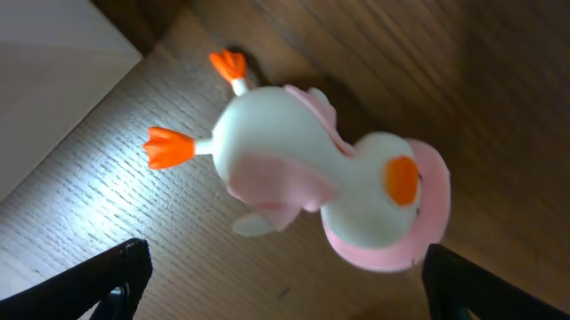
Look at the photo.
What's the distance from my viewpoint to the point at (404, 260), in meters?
About 0.120 m.
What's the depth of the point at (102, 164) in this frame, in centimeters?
About 15.6 cm.
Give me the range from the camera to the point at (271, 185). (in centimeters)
About 10.7 cm.
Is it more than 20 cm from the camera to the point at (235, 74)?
No.
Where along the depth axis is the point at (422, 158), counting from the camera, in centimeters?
About 11.9 cm.
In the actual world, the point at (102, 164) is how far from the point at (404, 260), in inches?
About 6.2 in.
